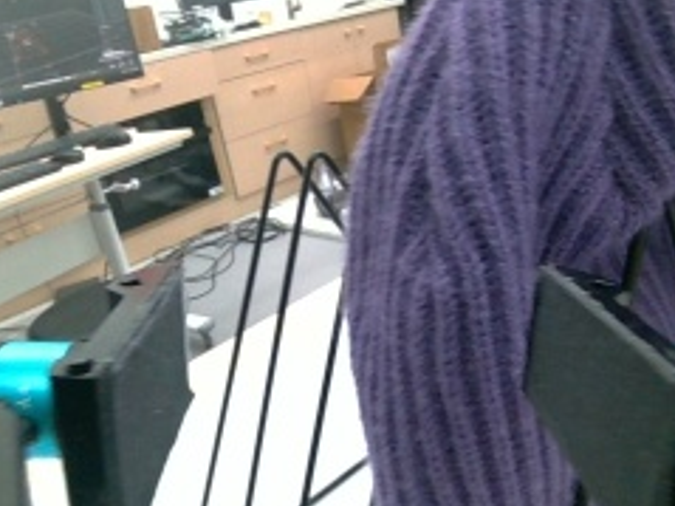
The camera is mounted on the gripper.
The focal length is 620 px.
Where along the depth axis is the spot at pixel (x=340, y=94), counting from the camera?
Its depth is about 319.0 cm.
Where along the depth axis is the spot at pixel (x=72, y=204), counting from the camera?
Its depth is about 232.0 cm.
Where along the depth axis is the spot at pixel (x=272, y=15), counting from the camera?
Its depth is about 345.0 cm.
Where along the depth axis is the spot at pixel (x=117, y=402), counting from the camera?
Its depth is about 7.7 cm.
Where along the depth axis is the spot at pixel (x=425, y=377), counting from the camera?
Its depth is about 11.9 cm.
